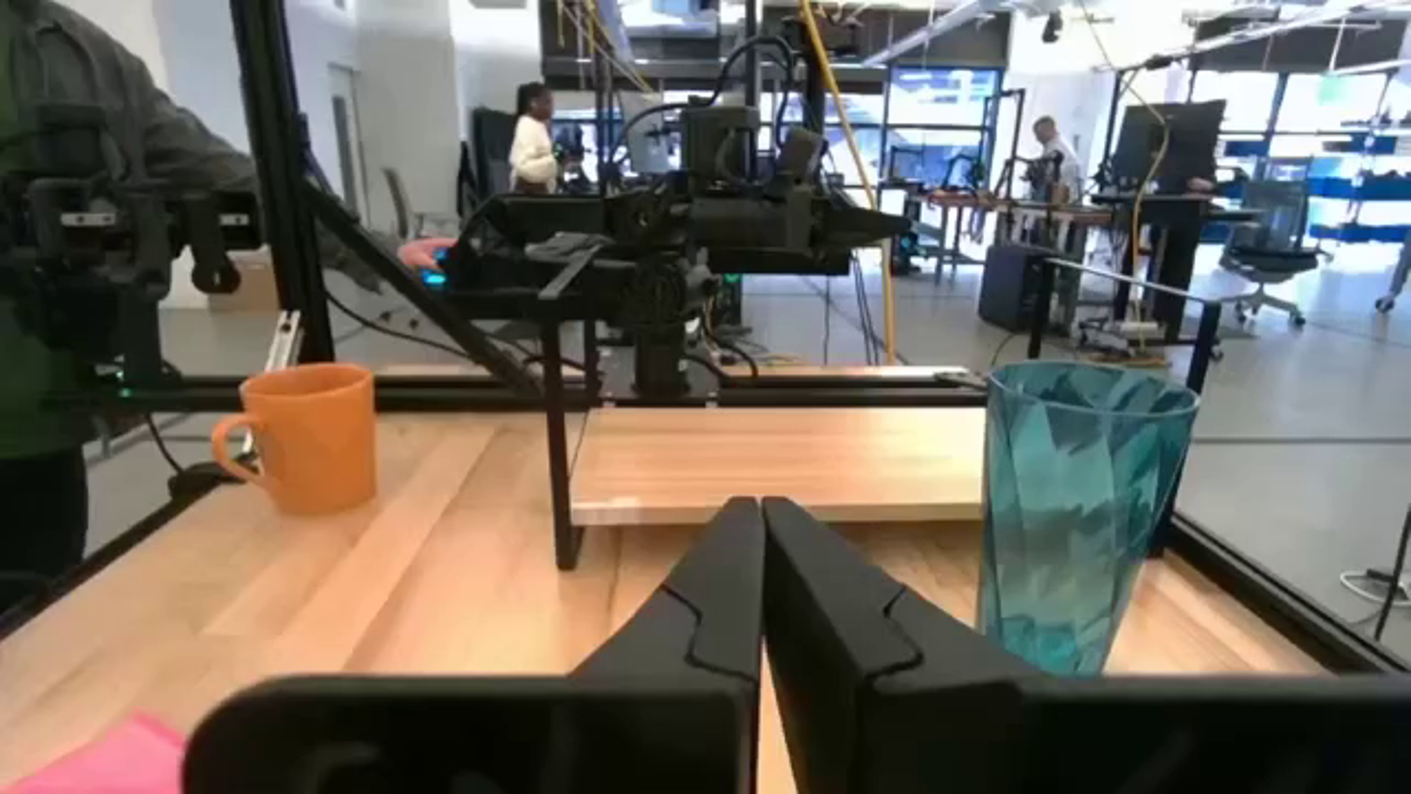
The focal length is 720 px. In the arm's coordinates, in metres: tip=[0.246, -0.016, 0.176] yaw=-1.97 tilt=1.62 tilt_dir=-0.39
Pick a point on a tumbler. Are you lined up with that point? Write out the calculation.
Tumbler: at (1079, 512)
Going straight down, the gripper lands: below the picture
Error right in the picture ≈ 0.161 m
Error up in the picture ≈ 0.192 m
Picture right, in the arm's axes = (cos(yaw), sin(yaw)) = (cos(-1.97), sin(-1.97)) = (-0.389, -0.921)
Picture up, in the arm's axes = (-sin(yaw), cos(yaw)) = (0.921, -0.389)
Move = error right × picture right + error up × picture up = 0.161 × (-0.389, -0.921) + 0.192 × (0.921, -0.389) = (0.114, -0.223) m
New position = tip + move = (0.246, -0.016) + (0.114, -0.223) = (0.360, -0.239) m
Length of the move = √(0.114² + (-0.223)²) = 0.250 m
Lined up (within 0.02 m)? 0.250 ≥ 0.02, so no
